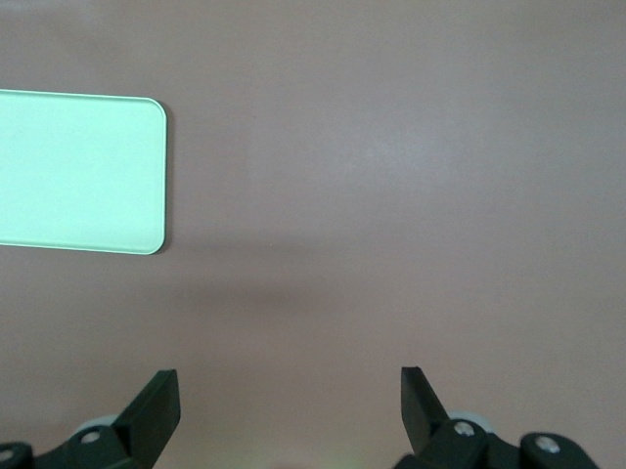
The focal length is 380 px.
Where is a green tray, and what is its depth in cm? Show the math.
Pixel: (83, 155)
Edge pixels: (77, 248), (86, 95)
Size in pixels = sqrt((86 - 77)^2 + (248 - 95)^2) = 153 px
Actual size: about 26.5 cm
Distance from the camera = focal length * actual size / size in pixels = 380 * 26.5 / 153 = 65.8 cm
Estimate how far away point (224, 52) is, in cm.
62.0
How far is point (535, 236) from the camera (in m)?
0.636
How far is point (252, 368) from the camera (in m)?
0.685
